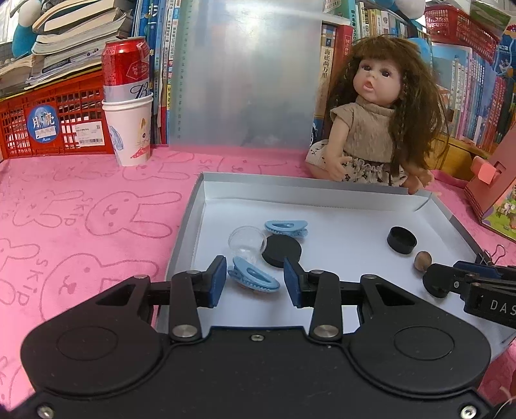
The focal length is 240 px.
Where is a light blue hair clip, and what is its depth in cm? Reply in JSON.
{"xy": [248, 275], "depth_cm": 16.3}
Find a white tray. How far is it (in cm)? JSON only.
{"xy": [350, 219], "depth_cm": 24.9}
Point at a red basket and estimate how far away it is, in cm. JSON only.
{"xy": [76, 98], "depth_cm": 29.0}
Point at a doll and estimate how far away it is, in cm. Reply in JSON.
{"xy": [386, 108], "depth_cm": 27.3}
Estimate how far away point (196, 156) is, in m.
0.35
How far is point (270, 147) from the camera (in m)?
0.38
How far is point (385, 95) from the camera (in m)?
0.26
